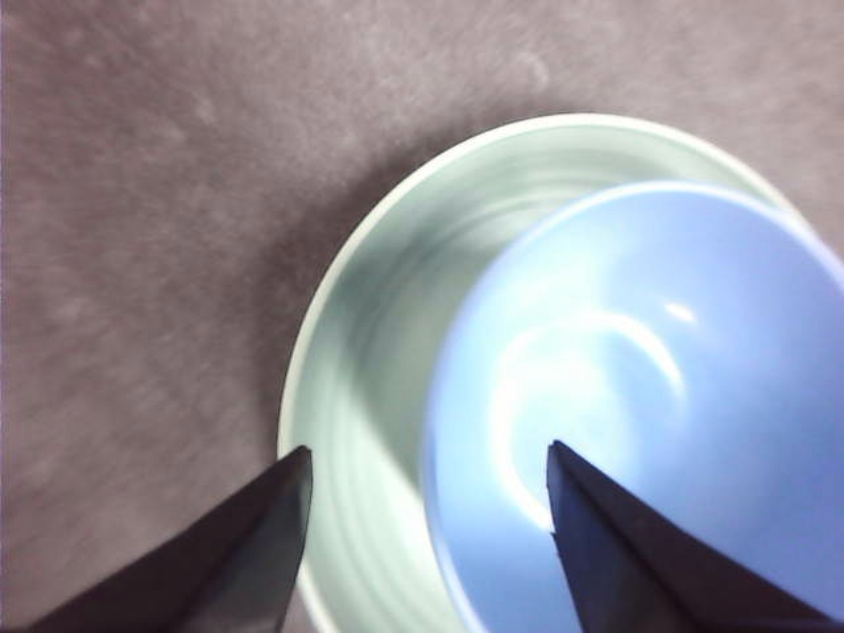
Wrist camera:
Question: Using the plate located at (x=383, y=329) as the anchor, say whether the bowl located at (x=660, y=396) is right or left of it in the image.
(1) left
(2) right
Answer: (2) right

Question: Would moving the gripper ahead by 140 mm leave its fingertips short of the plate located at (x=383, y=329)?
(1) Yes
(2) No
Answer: (2) No

